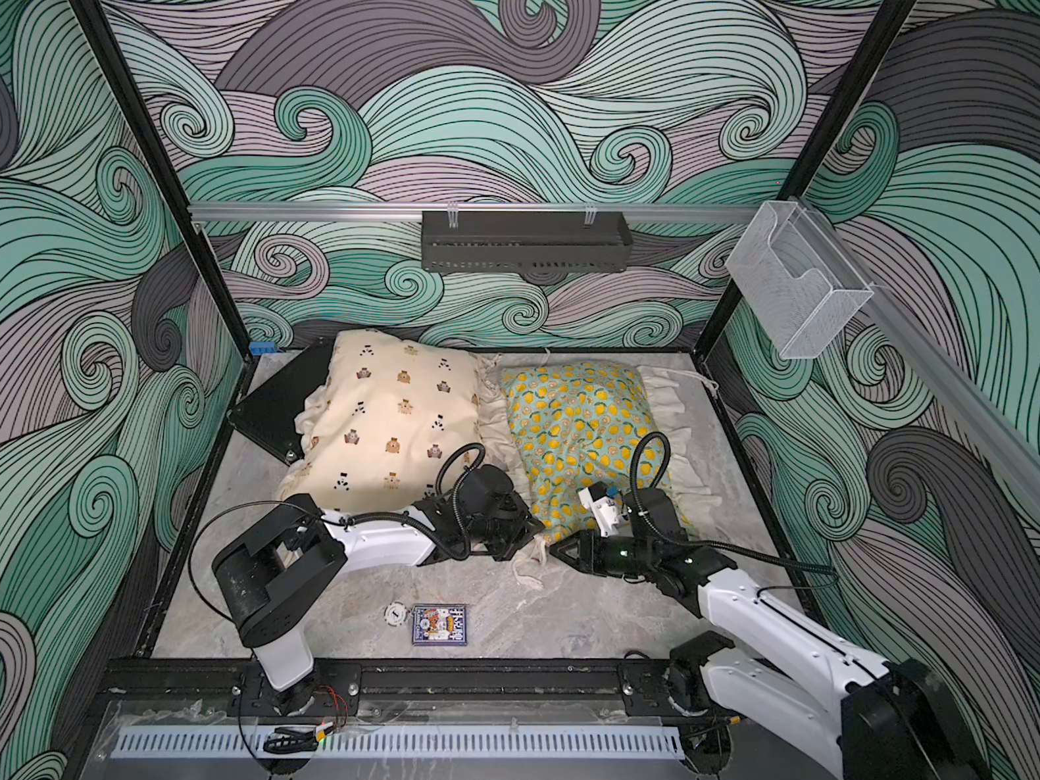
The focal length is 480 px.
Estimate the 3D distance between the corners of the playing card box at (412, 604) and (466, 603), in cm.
9.2
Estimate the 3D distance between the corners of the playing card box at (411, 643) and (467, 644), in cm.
9.2
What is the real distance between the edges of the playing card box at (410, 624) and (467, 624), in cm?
9.5
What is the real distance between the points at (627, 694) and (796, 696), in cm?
27.4
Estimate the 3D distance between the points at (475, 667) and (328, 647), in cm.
24.6
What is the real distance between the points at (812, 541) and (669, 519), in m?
0.457
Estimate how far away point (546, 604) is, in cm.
83.8
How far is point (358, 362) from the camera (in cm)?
100.0
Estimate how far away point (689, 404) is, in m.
1.129
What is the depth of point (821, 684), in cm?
45.4
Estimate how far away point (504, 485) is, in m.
0.689
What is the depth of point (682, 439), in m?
1.024
